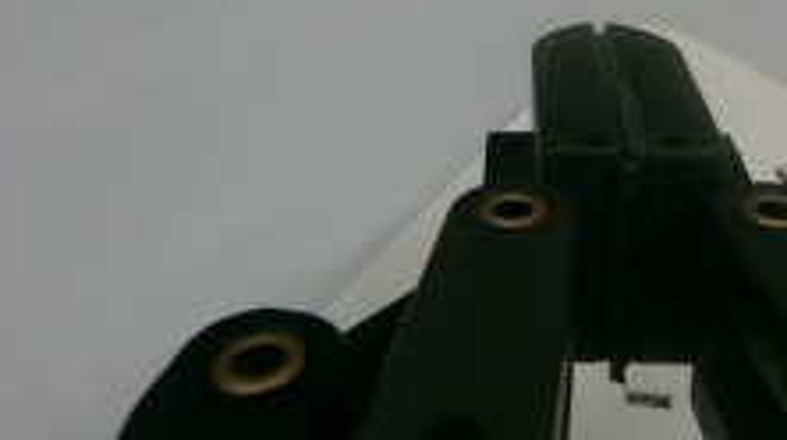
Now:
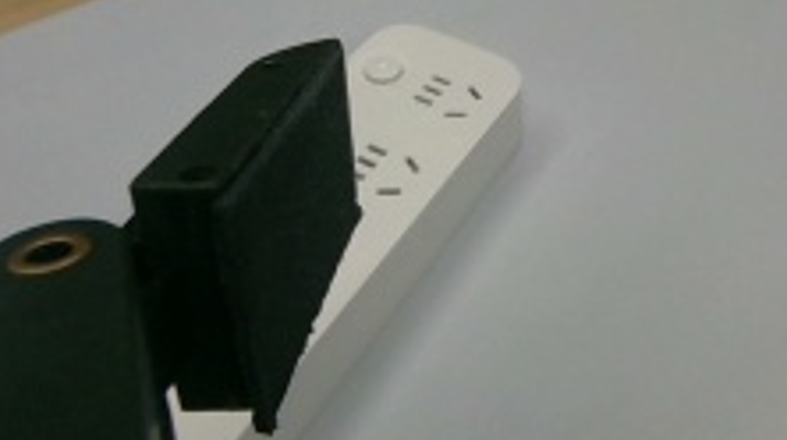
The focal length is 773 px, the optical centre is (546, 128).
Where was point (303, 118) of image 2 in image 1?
on the gripper
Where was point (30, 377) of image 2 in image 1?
on the gripper
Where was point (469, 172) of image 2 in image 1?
hidden
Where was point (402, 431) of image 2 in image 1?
out of view
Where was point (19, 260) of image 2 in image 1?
on the gripper
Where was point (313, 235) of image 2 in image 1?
on the gripper
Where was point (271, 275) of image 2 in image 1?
on the gripper
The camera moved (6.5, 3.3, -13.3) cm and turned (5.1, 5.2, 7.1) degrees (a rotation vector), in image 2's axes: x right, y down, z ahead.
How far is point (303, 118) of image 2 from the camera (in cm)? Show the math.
Match in image 1: it moves with the camera, so can't triangulate
Depth ≈ 9.1 cm
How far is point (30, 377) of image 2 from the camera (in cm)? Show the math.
Match in image 1: it moves with the camera, so can't triangulate
Depth ≈ 5.7 cm
